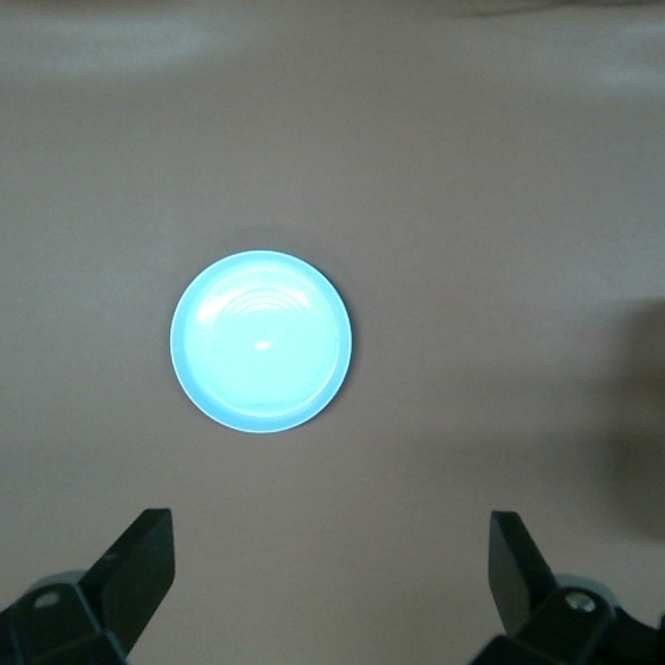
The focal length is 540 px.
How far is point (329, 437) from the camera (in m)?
0.56
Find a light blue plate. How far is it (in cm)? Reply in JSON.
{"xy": [259, 338], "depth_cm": 55.9}
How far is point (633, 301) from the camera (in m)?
0.56
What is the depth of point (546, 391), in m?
0.56
